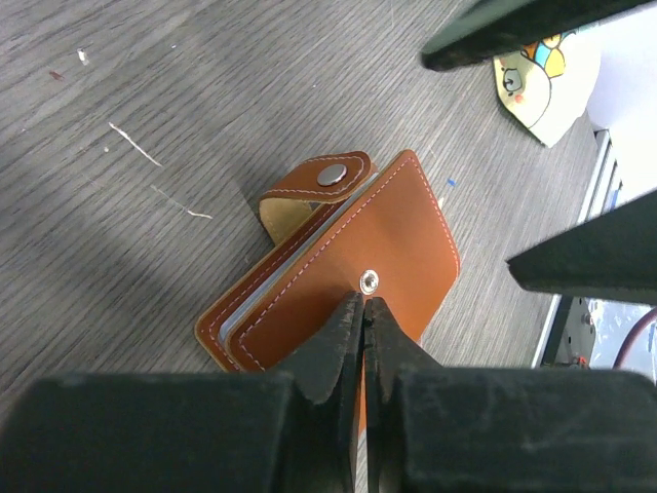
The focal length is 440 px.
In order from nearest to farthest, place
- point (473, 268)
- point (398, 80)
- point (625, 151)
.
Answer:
point (398, 80), point (473, 268), point (625, 151)

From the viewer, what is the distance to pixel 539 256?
13.7 cm

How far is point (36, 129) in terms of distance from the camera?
114mm

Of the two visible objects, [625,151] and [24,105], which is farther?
[625,151]

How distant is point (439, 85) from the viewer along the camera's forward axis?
0.237m

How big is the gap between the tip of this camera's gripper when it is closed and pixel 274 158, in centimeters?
6.0

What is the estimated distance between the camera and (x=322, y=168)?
0.140 metres

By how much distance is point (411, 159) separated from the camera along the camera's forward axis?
17.0cm

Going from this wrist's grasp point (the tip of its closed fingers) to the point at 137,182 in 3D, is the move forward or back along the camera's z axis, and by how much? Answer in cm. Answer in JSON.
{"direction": "back", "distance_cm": 1.9}

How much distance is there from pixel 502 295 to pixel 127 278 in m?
0.230

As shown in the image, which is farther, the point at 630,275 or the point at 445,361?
the point at 445,361

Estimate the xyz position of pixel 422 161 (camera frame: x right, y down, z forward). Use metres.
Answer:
(0.049, -0.043, 0.225)

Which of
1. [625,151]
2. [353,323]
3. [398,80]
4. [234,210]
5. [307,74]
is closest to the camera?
[353,323]

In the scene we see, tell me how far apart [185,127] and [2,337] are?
2.86 inches

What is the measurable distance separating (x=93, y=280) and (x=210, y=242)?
35mm

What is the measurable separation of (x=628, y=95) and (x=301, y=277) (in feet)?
1.500

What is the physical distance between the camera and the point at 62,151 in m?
0.118

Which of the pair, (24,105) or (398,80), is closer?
(24,105)

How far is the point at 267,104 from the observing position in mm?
161

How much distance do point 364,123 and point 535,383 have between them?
0.574 feet

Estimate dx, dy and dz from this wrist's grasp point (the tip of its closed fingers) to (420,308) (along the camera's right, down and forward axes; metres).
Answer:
(0.027, 0.007, 0.031)

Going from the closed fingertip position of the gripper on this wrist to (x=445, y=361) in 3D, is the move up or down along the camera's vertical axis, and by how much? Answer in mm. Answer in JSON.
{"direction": "down", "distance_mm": 43}

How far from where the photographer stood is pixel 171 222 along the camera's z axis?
0.447 ft

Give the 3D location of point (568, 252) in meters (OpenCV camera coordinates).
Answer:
(0.075, 0.002, 0.132)

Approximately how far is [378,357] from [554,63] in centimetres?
26.4

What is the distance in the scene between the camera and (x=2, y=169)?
0.360ft

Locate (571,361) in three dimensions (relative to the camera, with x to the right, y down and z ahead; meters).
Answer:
(0.194, 0.091, 0.336)
